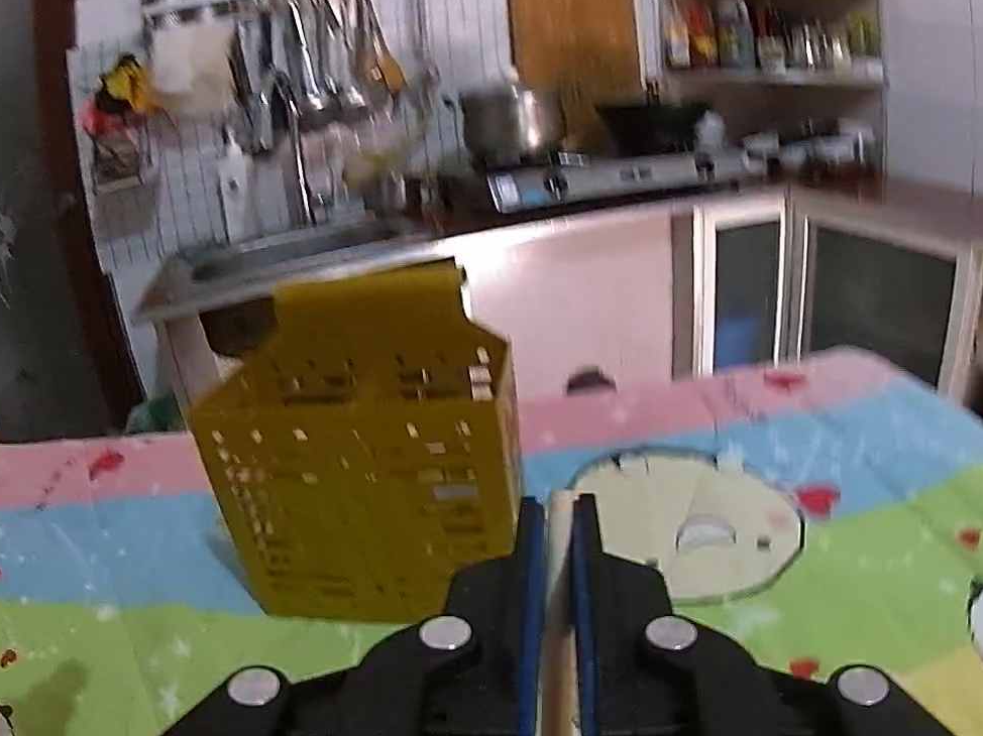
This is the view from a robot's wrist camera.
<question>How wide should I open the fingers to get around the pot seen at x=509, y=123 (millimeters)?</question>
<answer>Roughly 231 mm.</answer>
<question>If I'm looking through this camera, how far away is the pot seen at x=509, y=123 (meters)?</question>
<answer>It's about 1.319 m away.</answer>
